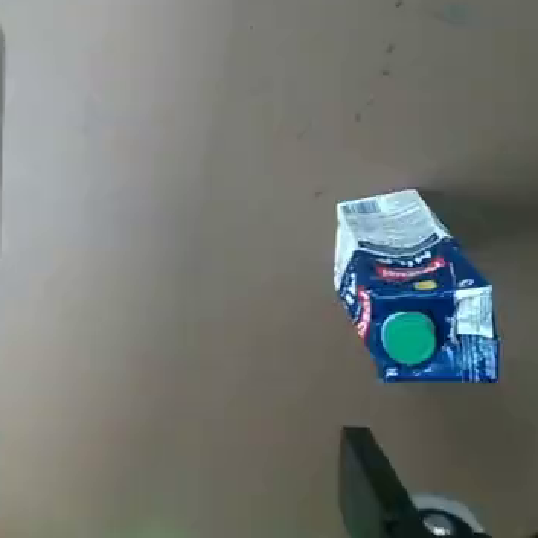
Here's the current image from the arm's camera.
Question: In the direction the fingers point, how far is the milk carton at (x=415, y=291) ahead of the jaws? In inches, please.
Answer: 8.1 in.

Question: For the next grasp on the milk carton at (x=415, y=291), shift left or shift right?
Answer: Right.

